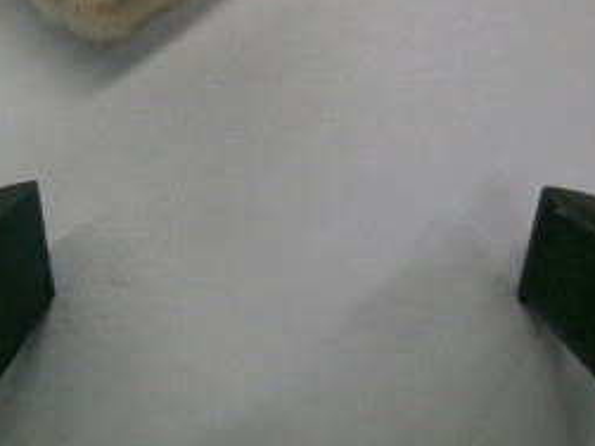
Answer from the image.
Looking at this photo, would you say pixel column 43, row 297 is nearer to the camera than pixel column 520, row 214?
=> yes
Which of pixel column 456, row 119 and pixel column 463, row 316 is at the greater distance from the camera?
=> pixel column 456, row 119
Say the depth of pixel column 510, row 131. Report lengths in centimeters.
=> 12.4
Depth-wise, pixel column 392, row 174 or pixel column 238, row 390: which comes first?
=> pixel column 238, row 390
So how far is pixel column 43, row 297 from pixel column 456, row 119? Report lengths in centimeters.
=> 9.7
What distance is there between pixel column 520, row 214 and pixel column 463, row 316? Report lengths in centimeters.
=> 2.8
